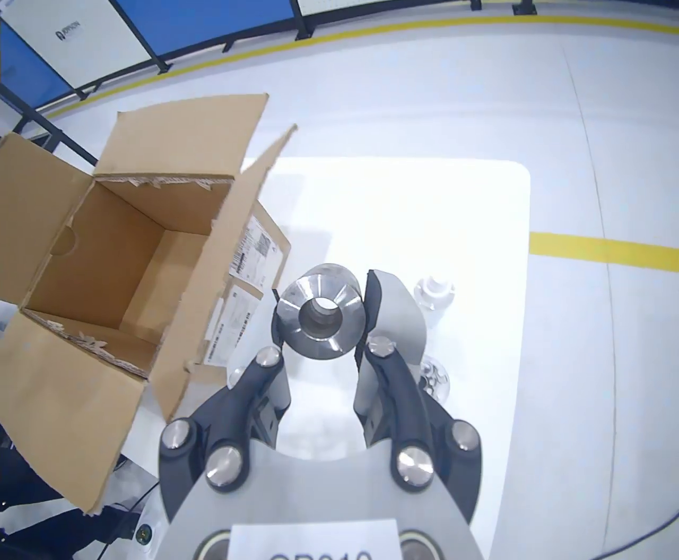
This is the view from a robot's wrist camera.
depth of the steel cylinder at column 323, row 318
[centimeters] approximately 11.8 cm
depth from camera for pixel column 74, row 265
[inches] approximately 16.0 in
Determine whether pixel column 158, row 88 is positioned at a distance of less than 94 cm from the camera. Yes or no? no
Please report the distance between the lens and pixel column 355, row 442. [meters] approximately 0.313 m
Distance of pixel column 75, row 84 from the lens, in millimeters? approximately 2522 mm
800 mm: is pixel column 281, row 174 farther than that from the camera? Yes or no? no
